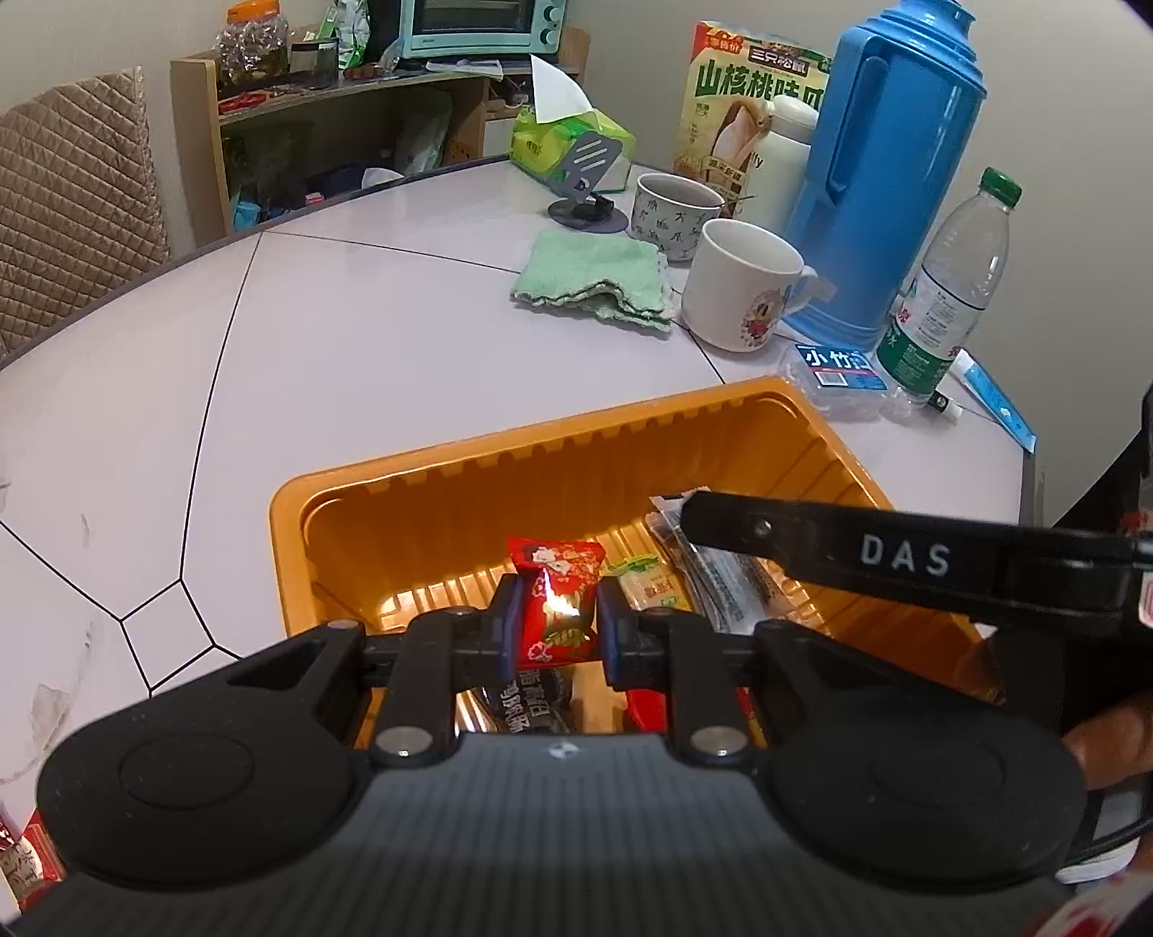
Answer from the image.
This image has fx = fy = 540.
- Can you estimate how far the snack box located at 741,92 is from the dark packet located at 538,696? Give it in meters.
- 0.609 m
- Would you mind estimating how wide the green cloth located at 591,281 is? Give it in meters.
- 0.121 m
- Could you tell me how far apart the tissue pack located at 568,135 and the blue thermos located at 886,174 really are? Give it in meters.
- 0.343 m
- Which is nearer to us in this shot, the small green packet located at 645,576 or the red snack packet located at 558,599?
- the red snack packet
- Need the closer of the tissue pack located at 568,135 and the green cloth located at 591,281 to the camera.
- the green cloth
